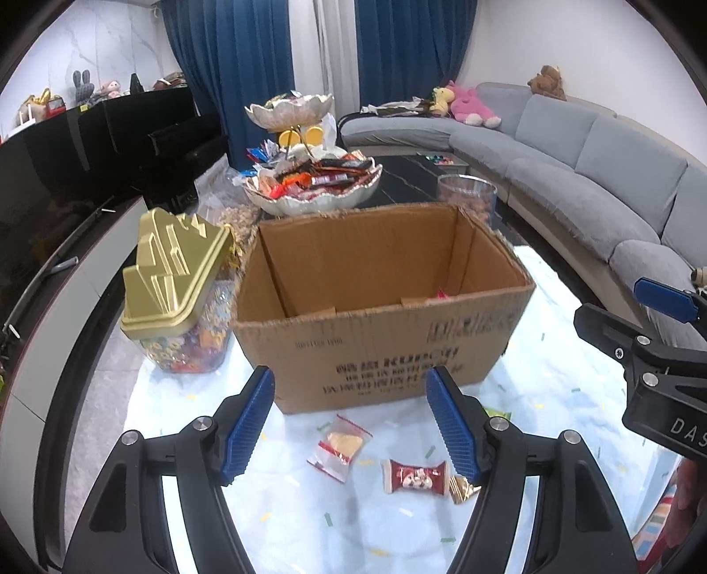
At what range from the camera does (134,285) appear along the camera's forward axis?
0.758 ft

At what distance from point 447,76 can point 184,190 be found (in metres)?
2.59

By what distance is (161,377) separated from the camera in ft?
1.00

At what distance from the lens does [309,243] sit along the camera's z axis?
0.29 meters

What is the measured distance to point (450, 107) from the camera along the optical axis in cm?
189.4

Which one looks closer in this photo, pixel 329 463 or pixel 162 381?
pixel 329 463

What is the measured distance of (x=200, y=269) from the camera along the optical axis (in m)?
0.30

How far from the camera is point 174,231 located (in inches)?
11.02

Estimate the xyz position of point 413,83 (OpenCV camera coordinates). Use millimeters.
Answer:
(601, -2065, 1935)

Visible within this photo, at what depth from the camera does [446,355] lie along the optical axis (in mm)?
220

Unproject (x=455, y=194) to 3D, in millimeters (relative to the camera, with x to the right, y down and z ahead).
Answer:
(151, -151, 347)

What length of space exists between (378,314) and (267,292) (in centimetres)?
15.4

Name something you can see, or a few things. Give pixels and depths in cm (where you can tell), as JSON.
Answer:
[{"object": "gold candy", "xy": [462, 488], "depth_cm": 19.6}, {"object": "yellow biscuit", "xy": [341, 446], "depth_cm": 23.6}, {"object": "red candy", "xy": [414, 476], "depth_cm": 20.3}, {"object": "open cardboard box", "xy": [385, 305]}]

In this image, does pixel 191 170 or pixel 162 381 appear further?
pixel 191 170

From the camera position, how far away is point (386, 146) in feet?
5.45

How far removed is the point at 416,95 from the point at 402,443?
9.237 ft

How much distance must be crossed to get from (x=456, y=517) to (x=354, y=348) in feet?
0.64

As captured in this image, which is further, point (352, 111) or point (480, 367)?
point (352, 111)
